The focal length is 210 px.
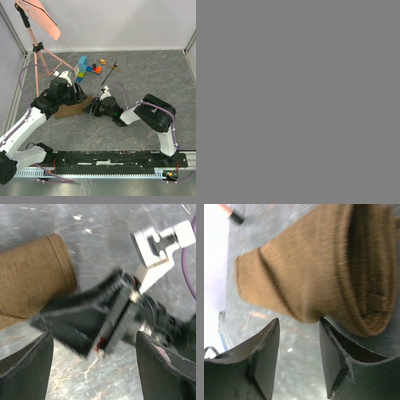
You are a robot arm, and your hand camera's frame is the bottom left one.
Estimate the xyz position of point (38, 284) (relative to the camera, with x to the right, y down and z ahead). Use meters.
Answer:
(-0.074, -0.022, 0.266)

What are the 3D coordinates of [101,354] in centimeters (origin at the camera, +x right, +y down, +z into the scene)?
(0.4, 6.2, 24.7)

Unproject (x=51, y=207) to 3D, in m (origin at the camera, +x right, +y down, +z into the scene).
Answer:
(-0.064, -0.132, 0.298)

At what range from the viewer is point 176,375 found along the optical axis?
0.249ft

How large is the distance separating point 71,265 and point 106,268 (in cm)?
7.4

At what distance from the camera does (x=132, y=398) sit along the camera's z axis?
39.1cm

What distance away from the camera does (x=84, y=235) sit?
12.82 inches

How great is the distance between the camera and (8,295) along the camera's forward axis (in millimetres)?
248

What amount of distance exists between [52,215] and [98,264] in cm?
9.7

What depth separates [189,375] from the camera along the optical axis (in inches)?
2.90

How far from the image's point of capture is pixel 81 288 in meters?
0.329

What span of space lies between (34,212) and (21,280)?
0.100 meters

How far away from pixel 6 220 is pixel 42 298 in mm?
109

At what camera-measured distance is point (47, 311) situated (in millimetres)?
246

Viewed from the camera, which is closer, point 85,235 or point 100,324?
point 100,324

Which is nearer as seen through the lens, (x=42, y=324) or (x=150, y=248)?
(x=150, y=248)

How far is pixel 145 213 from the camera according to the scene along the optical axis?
38.2cm

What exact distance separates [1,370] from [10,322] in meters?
0.189

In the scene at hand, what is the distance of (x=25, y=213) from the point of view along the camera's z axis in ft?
0.924

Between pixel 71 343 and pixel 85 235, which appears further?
pixel 85 235

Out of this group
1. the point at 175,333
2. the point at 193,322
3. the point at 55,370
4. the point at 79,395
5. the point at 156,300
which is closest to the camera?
the point at 193,322

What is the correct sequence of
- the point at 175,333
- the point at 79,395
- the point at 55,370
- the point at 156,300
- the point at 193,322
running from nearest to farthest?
the point at 193,322
the point at 175,333
the point at 55,370
the point at 79,395
the point at 156,300
